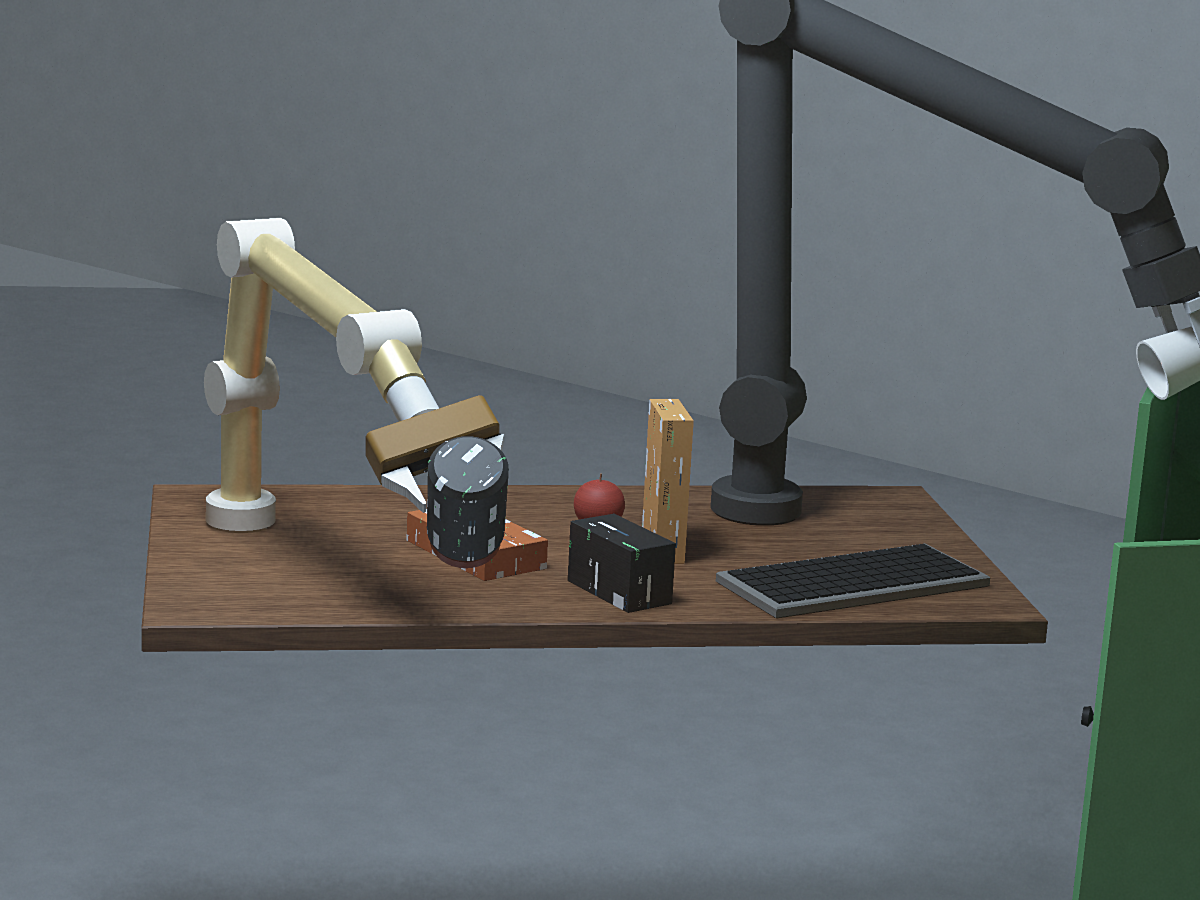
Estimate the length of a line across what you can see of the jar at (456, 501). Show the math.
Real size ≈ 7.9 cm
Opposite edges: (427, 500), (506, 503)
Apparent size = √((506 - 427)² + (503 - 500)²) = 79 px
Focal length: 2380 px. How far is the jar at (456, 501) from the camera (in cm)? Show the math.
Distance = focal length · real size / apparent size = 2380 · 7.9 / 79 = 238.0 cm
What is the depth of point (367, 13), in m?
6.59
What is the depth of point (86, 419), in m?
5.84
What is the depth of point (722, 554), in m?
2.88
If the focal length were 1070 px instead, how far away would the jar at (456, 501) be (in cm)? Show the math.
Distance = focal length · real size / apparent size = 1070 · 7.9 / 79 = 107.0 cm
